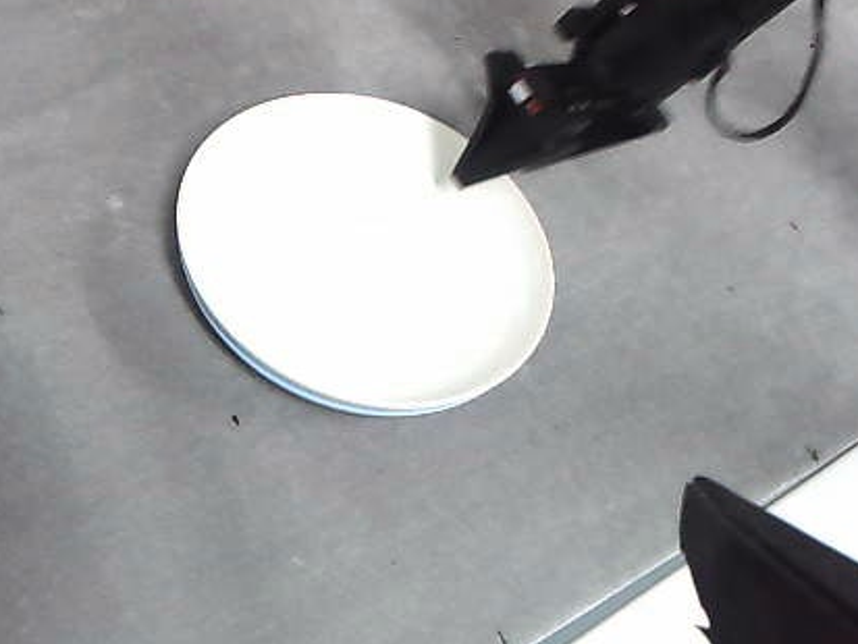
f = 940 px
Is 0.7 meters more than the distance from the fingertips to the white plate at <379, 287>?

Yes.

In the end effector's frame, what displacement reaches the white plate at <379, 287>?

0.021 meters right; 0.107 meters down; 0.363 meters forward.

